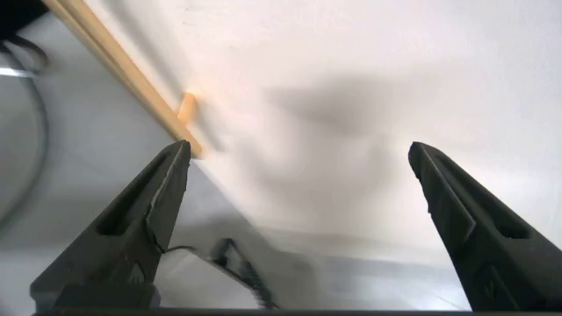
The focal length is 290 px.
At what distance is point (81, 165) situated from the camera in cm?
67.8

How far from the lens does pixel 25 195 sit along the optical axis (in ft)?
1.994

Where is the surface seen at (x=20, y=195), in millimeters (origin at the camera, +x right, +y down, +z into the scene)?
(-542, 81, 602)

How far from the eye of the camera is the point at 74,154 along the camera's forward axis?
65.4cm

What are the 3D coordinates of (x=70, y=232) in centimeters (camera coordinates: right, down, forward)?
(-54.2, 19.6, 74.5)

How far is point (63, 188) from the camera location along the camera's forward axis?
2.177 feet

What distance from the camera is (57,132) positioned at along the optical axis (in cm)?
60.3

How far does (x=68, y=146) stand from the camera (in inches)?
25.04

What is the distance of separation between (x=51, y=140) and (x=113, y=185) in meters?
0.200

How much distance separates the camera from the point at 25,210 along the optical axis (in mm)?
628

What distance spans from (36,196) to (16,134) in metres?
0.149

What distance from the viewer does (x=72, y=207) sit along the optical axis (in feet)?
2.305

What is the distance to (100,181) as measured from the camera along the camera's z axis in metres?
0.733

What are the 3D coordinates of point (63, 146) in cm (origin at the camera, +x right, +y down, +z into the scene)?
(-46.9, -2.2, 62.4)
